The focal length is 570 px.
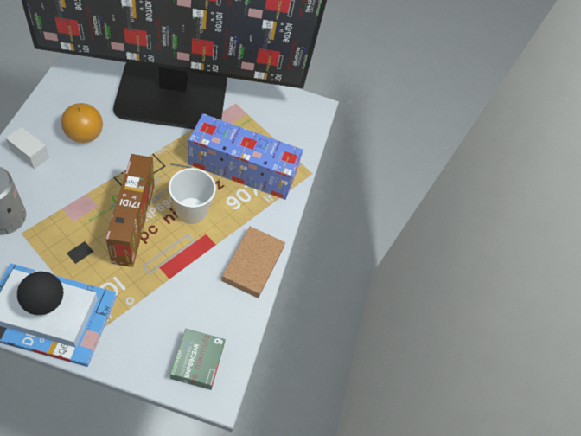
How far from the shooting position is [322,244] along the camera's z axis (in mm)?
1875

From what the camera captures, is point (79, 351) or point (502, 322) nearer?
point (502, 322)

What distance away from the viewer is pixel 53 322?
85.9 centimetres

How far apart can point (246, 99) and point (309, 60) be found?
0.620ft

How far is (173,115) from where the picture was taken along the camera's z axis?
1.150 m

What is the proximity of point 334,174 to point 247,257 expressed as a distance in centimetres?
108.2

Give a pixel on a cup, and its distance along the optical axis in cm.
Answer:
(192, 194), 105.5 cm

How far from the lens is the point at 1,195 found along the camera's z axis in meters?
0.884

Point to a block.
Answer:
(28, 148)

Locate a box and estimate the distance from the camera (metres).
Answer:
[243, 156], 1.041 metres

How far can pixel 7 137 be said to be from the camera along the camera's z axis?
1.025 meters

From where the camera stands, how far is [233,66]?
110.8 cm

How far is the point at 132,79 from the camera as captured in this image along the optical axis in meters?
1.182

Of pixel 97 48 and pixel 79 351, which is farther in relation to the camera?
pixel 97 48

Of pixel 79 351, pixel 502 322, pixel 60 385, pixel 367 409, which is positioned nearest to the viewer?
pixel 502 322

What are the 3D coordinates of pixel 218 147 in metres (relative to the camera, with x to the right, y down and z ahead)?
(-0.133, -0.130, 1.041)

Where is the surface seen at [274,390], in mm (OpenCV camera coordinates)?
(-45, 486, 1601)

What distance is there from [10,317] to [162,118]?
48.6 cm

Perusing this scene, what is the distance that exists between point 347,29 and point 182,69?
1493 millimetres

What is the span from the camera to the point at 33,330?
0.849 m
